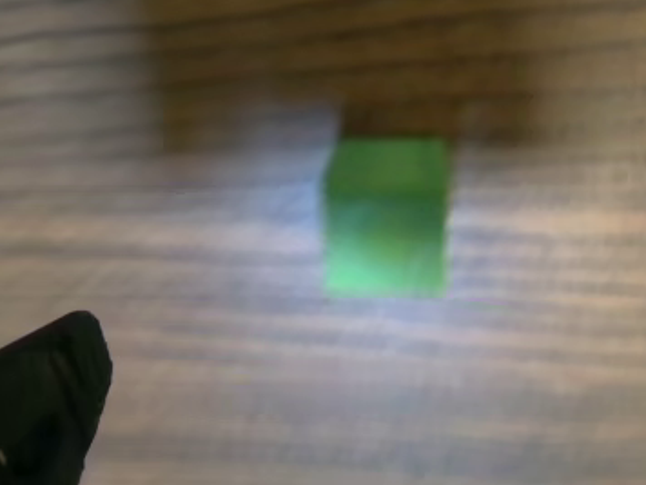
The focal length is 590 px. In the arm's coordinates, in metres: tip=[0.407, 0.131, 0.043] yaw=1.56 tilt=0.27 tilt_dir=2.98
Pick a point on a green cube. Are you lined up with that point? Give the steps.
Green cube: at (387, 217)
Going straight down, the gripper lands at: (402, 260)
Error right in the picture ≈ -0.003 m
Error up in the picture ≈ 0.010 m
Picture right, in the arm's axes = (cos(yaw), sin(yaw)) = (cos(1.56), sin(1.56)) = (0.011, 1.000)
Picture up, in the arm's axes = (-sin(yaw), cos(yaw)) = (-1.000, 0.011)
Move = error right · picture right + error up · picture up = -0.003 · (0.011, 1.000) + 0.010 · (-1.000, 0.011) = (-0.010, -0.003) m
New position = tip + move = (0.407, 0.131) + (-0.010, -0.003) = (0.397, 0.128) m
Length of the move = √((-0.010)² + (-0.003)²) = 0.010 m
Lined up (within 0.02 m)? 0.010 < 0.02, so yes
